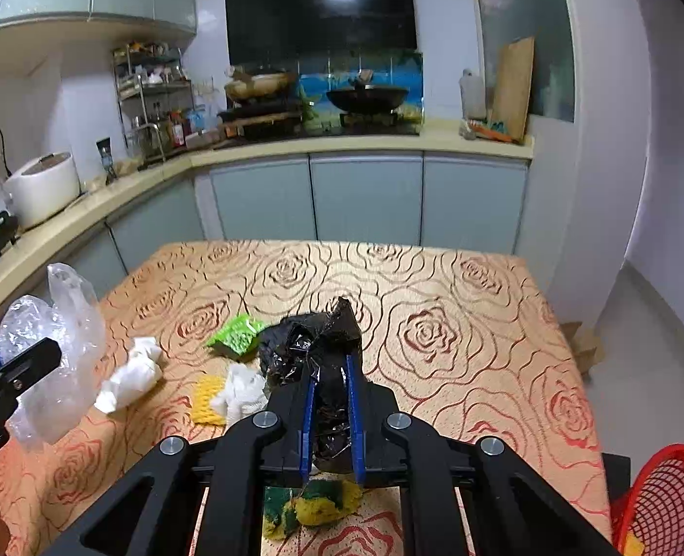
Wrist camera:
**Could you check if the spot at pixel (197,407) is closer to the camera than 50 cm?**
Yes

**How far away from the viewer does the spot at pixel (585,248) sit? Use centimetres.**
Approximately 68.3 cm

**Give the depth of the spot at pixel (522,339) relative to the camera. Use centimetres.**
Approximately 27.1 cm

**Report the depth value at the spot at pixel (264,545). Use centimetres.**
Approximately 13.1 cm

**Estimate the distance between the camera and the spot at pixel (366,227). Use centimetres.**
Approximately 102.0 cm

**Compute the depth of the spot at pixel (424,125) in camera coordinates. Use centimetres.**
Approximately 115.8 cm

